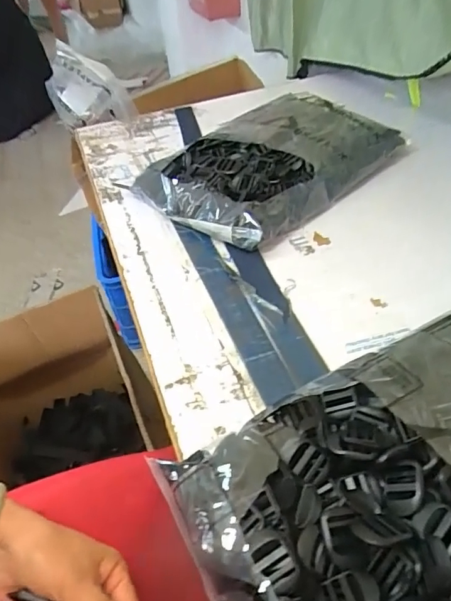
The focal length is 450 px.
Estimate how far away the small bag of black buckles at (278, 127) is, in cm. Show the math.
Edges: (132, 190), (404, 140)
Real size ≈ 43.3 cm
Size in the image = √((404 − 132)² + (190 − 140)²) = 277 px
Distance from the camera = focal length × real size / size in the image = 450 × 43.3 / 277 = 70.3 cm
